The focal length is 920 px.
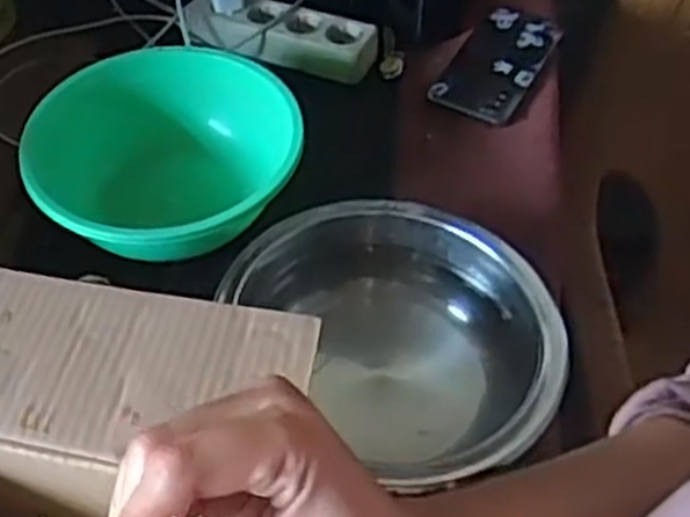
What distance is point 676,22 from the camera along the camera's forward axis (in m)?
1.171

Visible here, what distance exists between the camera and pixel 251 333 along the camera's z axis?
0.568m

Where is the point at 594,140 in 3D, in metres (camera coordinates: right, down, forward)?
(0.305, -0.152, 1.228)

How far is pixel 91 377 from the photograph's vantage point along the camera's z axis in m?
0.542

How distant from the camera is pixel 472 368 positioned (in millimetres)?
696

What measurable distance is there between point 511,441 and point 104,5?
65.8 centimetres

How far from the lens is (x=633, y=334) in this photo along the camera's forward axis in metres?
1.295

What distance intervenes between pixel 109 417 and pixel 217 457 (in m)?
0.297

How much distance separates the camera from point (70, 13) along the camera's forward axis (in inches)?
38.06

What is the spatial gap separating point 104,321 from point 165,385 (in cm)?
6.4

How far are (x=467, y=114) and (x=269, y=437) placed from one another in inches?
27.14

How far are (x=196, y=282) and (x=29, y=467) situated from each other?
271mm

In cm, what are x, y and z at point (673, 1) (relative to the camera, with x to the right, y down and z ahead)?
(38.3, -31.0, 116.1)

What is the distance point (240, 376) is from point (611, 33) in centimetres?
80.4

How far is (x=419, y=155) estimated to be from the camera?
86.1cm

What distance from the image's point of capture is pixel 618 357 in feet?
3.414

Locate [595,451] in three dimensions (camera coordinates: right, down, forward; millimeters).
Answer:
(90, 70, 378)

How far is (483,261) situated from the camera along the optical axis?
0.689 metres
